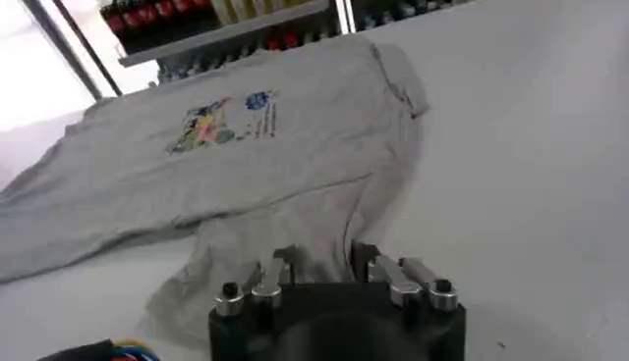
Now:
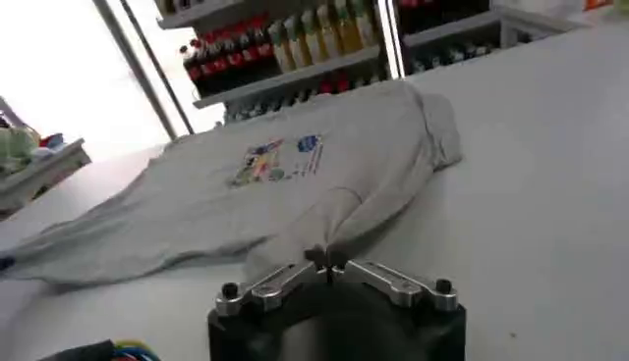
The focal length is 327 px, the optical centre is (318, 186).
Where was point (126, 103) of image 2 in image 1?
[33, 59]
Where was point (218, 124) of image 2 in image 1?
[152, 84]
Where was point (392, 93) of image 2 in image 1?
[347, 49]
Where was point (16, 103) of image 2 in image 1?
out of view
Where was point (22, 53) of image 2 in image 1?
out of view
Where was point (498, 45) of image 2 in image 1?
[449, 1]
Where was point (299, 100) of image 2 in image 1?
[243, 56]
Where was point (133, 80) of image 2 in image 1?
[41, 32]
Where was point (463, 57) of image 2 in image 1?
[414, 12]
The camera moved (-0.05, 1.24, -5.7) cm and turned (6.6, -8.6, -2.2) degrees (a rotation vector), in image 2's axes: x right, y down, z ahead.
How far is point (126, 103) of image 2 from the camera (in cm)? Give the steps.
In image 1: (33, 59)
Lens distortion: small
With the camera's turn undone = (33, 59) rotated by (-6.6, 8.6, 2.2) degrees = (121, 103)
Disparity in x = 121 - 126 = -5 px, too small to triangulate
Depth by eye ≈ 233.4 cm
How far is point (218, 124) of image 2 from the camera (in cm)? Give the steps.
In image 1: (152, 84)
Lens distortion: small
With the camera's turn undone = (152, 84) rotated by (-6.6, 8.6, 2.2) degrees = (216, 124)
Disparity in x = 216 - 218 = -2 px, too small to triangulate
Depth by eye ≈ 164.9 cm
